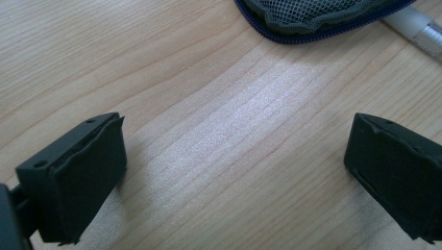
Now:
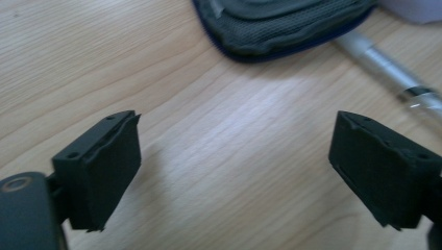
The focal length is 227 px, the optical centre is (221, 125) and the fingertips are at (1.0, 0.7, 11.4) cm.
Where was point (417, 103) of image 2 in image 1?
out of view
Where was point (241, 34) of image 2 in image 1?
[286, 11]
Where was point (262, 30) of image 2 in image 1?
[310, 5]
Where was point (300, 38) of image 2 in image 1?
[354, 13]
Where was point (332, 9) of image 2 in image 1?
out of view
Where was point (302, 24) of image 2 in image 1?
out of view
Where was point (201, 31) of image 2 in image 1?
[238, 10]
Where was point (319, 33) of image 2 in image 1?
[373, 9]
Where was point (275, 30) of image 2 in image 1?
[326, 5]
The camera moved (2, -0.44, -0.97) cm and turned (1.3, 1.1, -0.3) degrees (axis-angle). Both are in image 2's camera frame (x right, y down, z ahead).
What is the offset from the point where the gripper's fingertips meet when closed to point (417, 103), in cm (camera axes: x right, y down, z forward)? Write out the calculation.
Match in image 1: out of view, so can't triangulate
Depth ~ 12.1 cm
Right of the camera ~ 10.6 cm
Down from the camera ~ -1.2 cm
From the fingertips = (right, down, depth) - fingertips = (10.6, -1.2, 12.1) - (1.0, 0.7, 11.4) = (9.6, -1.9, 0.7) cm
Between the fingers? no
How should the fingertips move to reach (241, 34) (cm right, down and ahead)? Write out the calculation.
Match in image 1: (286, 11)
Lens distortion: small
With the camera's turn undone = (286, 11) rotated by (-1.3, -1.1, 0.3) degrees = (281, 18)
Disparity in x = 281 - 241 = 40 px
Pixels from centre = 281 - 221 = 60 px
Depth = (focal length * move right - pixels from centre * move ahead) / disparity = (227 * 2 - 60 * (-0.97)) / 40 = (454 - (-58.2)) / 40 = 512.2 / 40 = 12.8 cm
Right of the camera = (x - centre x) * depth / focal length = (241 - 221) * 12.8 / 227 = 1.1 cm
Down from the camera = (y - centre y) * depth / focal length = (34 - 125) * 12.8 / 227 = -5.1 cm
From the fingertips = (right, down, depth) - fingertips = (1.1, -5.1, 12.8) - (1.0, 0.7, 11.4) = (0.1, -5.8, 1.4) cm
Between the fingers? no
